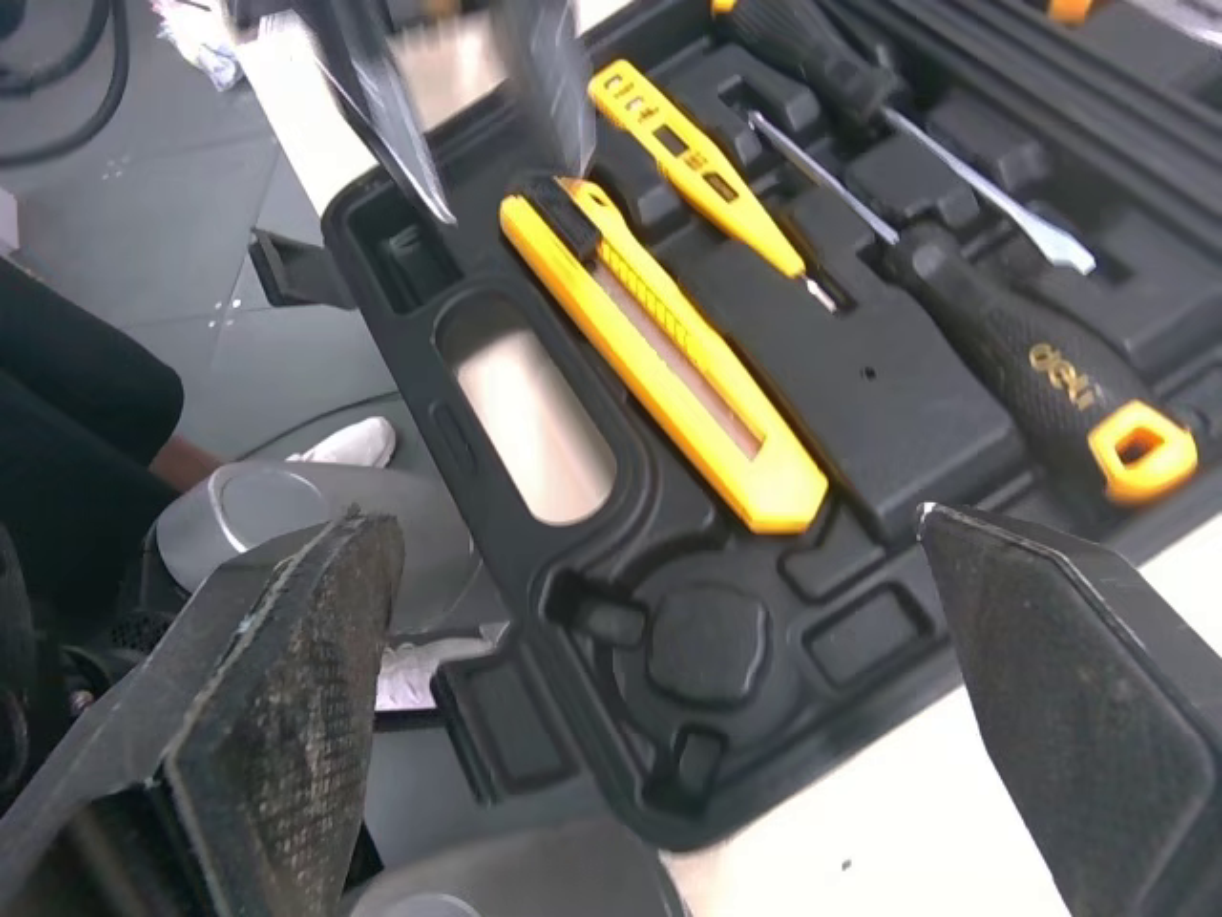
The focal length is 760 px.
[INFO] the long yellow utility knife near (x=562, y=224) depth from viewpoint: 22.3 cm.
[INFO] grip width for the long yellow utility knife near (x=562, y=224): 2.7 cm.
